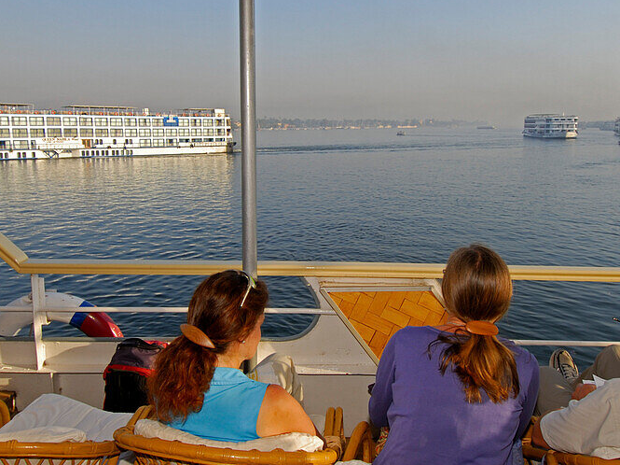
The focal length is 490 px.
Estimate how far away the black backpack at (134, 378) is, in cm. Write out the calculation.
Edge pixels: (138, 337), (114, 412)
True span ≈ 34.6 cm
Span in the image = √((138 − 114)² + (412 − 337)²) = 79 px
Depth = focal length × true span / span in the image = 490 × 34.6 / 79 = 214.6 cm
